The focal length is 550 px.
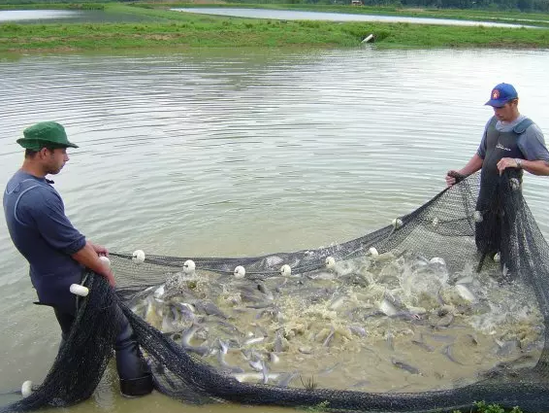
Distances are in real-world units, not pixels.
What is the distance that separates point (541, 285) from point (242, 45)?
3583 cm

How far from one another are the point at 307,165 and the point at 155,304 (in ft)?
23.0

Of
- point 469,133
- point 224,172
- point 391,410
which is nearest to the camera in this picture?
point 391,410

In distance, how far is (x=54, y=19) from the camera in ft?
191

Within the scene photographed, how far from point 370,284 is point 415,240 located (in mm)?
954

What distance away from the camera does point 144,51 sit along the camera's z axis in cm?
3499

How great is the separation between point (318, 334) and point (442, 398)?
1.73m

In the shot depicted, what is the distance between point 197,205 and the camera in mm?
10581

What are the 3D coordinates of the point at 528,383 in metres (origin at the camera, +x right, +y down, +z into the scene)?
(2.23, 1.55, 4.84)

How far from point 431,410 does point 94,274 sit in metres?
3.23

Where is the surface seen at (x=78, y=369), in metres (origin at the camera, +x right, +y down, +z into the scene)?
(-1.83, 1.52, 5.09)

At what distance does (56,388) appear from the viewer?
5.08 m

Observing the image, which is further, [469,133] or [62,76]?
[62,76]

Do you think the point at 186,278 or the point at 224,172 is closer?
the point at 186,278

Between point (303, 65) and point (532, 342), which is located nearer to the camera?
point (532, 342)

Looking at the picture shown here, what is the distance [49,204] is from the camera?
4523 mm

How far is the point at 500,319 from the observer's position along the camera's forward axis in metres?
6.43

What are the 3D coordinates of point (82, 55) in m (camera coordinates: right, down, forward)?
(-11.40, -8.95, 32.49)

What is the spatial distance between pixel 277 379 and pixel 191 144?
32.2 ft

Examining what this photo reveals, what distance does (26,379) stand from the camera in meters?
5.70

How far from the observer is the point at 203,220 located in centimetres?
995

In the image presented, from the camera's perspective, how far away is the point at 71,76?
2500cm

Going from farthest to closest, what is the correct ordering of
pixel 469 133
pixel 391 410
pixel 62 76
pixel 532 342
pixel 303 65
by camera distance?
pixel 303 65 → pixel 62 76 → pixel 469 133 → pixel 532 342 → pixel 391 410
